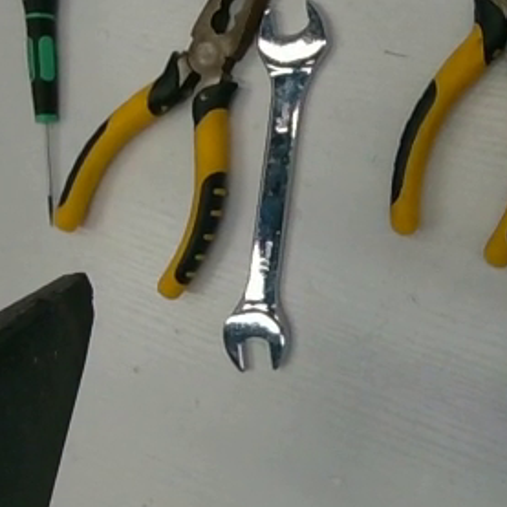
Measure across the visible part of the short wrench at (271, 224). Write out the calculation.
Physical span: about 12.9 cm
Opposite edges: (258, 339), (295, 34)
Span in the image = sqrt((295 - 258)^2 + (339 - 34)^2) = 307 px
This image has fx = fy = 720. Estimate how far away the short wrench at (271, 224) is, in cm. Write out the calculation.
Depth = focal length * physical span / span in the image = 720 * 12.9 / 307 = 30.3 cm
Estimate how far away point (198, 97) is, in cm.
30.6
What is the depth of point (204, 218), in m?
0.303
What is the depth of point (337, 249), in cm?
29.7
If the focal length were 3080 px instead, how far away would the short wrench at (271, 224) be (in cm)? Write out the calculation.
Depth = focal length * physical span / span in the image = 3080 * 12.9 / 307 = 129.4 cm
